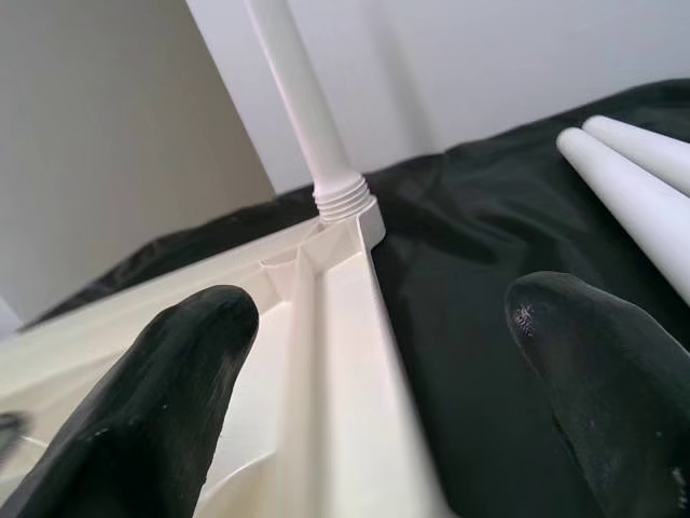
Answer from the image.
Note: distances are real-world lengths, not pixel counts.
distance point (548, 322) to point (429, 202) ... 282 mm.
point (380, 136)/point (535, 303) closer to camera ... Point (535, 303).
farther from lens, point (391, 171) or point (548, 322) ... Point (391, 171).
